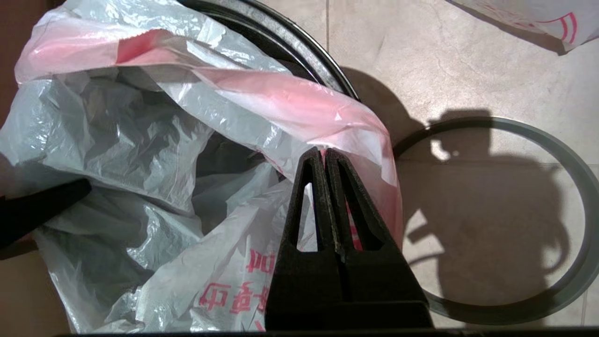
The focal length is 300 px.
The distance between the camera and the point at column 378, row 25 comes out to 383 millimeters.
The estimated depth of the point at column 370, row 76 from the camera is 398 millimeters.
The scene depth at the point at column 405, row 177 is 400 millimeters.
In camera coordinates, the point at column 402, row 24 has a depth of 371 millimeters.
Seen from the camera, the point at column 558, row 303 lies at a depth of 344 millimeters.
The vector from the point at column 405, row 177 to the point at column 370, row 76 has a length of 142 millimeters.
